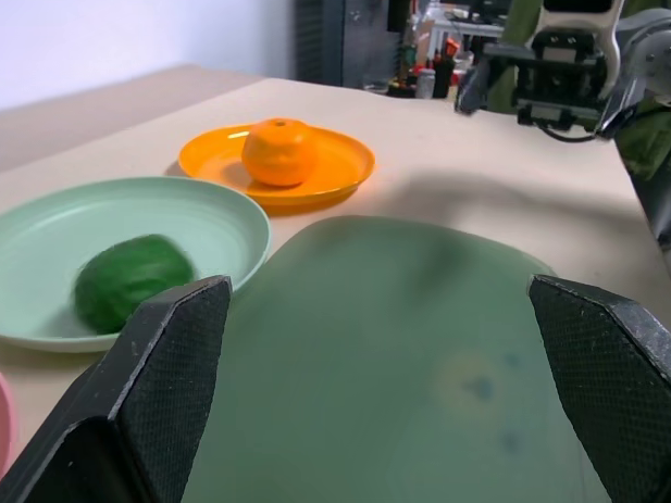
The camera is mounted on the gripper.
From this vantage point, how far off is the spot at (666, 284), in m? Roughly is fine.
The spot at (666, 284) sits about 0.32 meters away.
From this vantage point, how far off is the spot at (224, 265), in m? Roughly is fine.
The spot at (224, 265) sits about 0.31 meters away.
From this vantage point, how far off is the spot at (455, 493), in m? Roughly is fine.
The spot at (455, 493) sits about 0.18 meters away.
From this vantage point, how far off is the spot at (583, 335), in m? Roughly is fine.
The spot at (583, 335) sits about 0.08 meters away.
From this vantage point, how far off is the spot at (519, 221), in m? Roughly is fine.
The spot at (519, 221) sits about 0.39 meters away.
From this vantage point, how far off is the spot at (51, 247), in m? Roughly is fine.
The spot at (51, 247) sits about 0.32 meters away.
